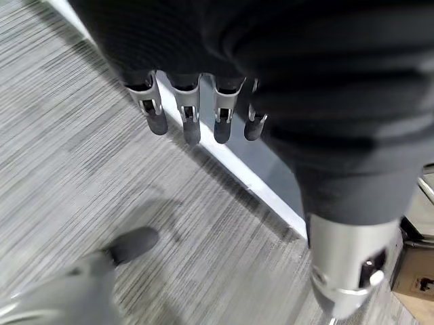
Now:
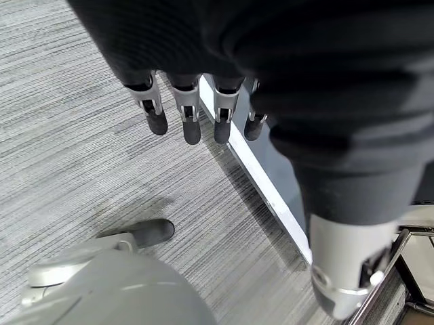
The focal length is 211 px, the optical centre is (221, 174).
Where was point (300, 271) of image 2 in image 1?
[295, 240]
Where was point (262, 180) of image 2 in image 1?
[233, 163]
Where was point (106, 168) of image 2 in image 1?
[67, 192]
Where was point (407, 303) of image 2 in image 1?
[405, 242]
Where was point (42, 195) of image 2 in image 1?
[7, 236]
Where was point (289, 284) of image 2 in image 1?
[287, 256]
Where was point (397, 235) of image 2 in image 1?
hidden
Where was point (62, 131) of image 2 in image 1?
[8, 164]
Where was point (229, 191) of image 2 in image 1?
[206, 182]
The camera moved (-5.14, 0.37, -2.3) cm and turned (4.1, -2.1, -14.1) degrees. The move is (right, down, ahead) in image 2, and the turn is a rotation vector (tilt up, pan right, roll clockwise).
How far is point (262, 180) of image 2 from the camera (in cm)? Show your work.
Same point in image 1: (233, 163)
Lens distortion: small
With the camera's turn undone = (233, 163) rotated by (-4.1, 2.1, 14.1) degrees = (241, 182)
Disparity in x = 241 − 262 = -21 px
Pixels from centre = 241 − 221 = 20 px
Depth = (focal length × move right − pixels from centre × move ahead) ÷ disparity = (211 × (-5.14) − 20 × (-2.3)) ÷ (-21) = (-1084.54 − (-46)) ÷ (-21) = -1038.54 ÷ (-21) = 49.5 cm
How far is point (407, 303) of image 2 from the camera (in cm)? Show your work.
Same point in image 1: (405, 242)
Lens distortion: small
With the camera's turn undone = (405, 242) rotated by (-4.1, 2.1, 14.1) degrees = (400, 309)
Disparity in x = 400 − 407 = -7 px, too small to triangulate
Depth by eye ≈ 73.1 cm
